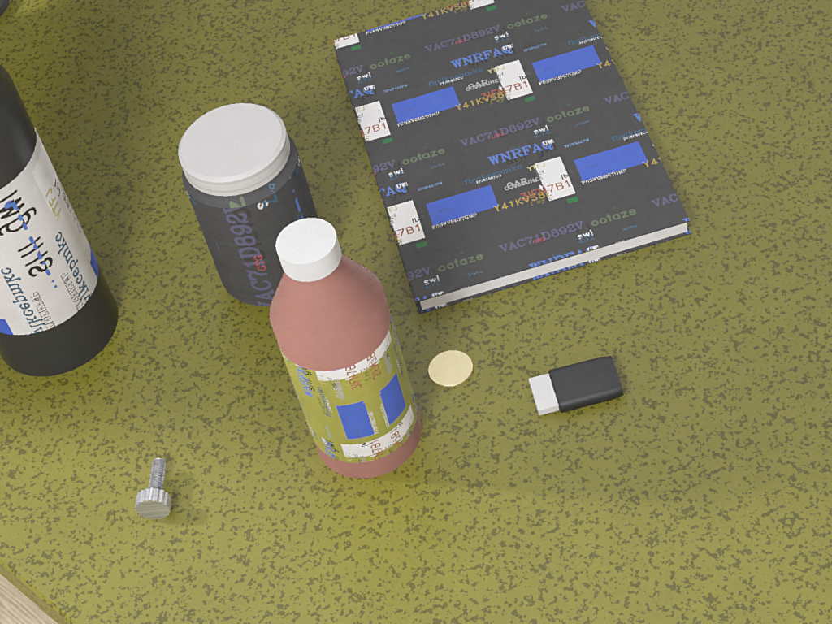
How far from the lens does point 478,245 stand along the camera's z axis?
1.045 m

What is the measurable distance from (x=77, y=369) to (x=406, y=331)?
0.198m

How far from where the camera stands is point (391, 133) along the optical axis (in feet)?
3.669

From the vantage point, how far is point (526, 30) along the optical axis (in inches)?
45.59

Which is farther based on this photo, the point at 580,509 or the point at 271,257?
the point at 271,257

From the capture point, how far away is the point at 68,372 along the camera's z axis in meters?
1.053

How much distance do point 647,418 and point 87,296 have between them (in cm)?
33.0

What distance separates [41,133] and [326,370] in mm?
392

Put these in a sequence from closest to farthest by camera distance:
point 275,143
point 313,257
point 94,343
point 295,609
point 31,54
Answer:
point 313,257
point 295,609
point 275,143
point 94,343
point 31,54

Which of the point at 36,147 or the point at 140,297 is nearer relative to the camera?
the point at 36,147

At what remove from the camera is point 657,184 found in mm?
1052

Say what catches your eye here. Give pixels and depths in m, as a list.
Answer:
- bottle [343,354]: 0.886 m
- bolt [154,496]: 0.961 m

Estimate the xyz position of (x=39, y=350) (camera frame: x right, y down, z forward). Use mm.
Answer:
(-219, 22, 1035)

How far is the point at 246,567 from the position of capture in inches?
37.15

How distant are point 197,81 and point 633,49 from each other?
0.960 ft

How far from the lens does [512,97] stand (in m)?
1.120

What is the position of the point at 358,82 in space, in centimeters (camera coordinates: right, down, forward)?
(-3.7, -14.9, 115.4)

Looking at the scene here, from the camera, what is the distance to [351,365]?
894 millimetres
